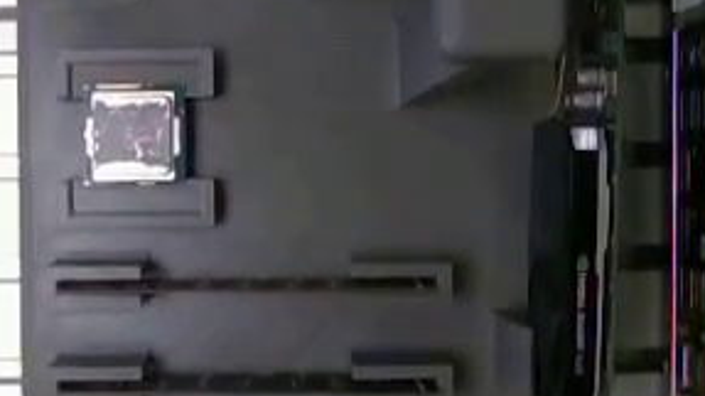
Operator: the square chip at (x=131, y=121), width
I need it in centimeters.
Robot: Close to 3.6 centimeters.
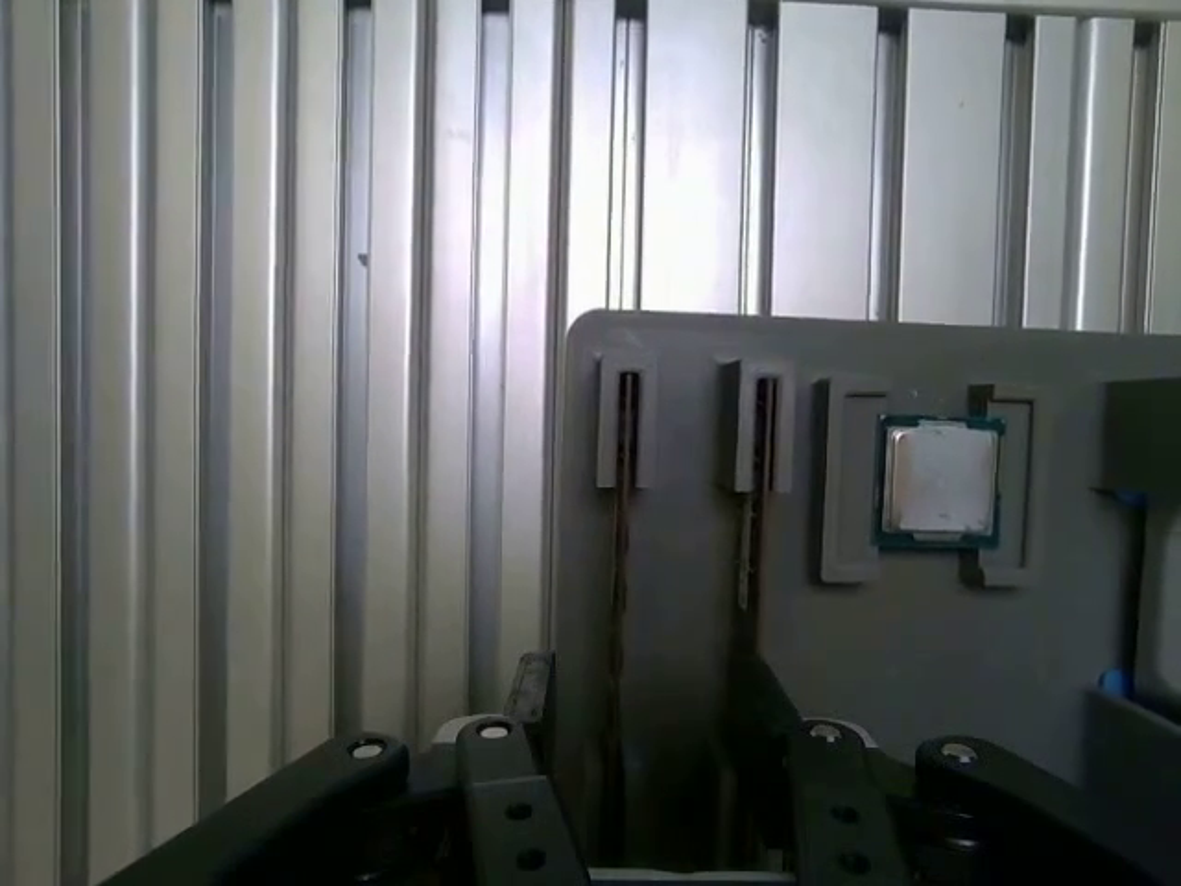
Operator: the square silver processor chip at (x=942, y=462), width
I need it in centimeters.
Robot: Close to 3.2 centimeters.
